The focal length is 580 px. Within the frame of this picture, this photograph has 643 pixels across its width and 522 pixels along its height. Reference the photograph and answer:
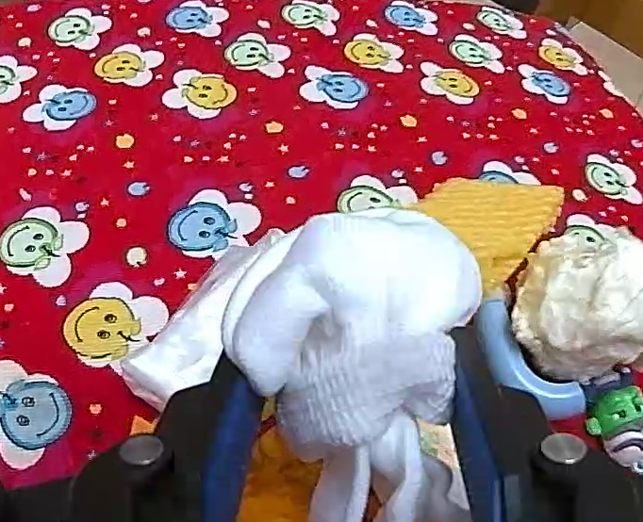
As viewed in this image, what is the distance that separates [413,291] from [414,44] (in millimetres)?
277

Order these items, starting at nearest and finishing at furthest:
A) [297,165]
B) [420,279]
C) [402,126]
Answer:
[420,279] < [297,165] < [402,126]

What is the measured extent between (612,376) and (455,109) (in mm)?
172

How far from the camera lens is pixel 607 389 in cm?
20.1

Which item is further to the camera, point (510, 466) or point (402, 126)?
point (402, 126)

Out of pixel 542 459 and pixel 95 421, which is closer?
pixel 542 459

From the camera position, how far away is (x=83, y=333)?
197 mm

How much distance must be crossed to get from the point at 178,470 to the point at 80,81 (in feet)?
0.85

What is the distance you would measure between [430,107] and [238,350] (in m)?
0.24

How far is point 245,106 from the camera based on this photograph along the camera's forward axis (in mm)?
282

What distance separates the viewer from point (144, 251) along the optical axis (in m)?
0.22

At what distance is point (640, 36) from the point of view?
4.996 ft

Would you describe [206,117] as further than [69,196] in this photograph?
Yes

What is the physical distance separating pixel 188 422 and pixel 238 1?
1.042 feet

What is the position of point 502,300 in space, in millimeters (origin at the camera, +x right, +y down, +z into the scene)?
(68, 16, 212)

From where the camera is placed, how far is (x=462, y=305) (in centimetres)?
11.5

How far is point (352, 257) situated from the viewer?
109 mm

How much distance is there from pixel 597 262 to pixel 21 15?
343mm

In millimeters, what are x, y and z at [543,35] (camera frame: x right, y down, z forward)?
(165, -166, 386)

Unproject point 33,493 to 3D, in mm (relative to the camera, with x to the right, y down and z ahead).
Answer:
(-43, 36, 74)

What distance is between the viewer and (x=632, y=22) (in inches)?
59.71

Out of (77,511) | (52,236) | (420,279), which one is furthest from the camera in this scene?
(52,236)

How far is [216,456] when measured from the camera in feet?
0.27
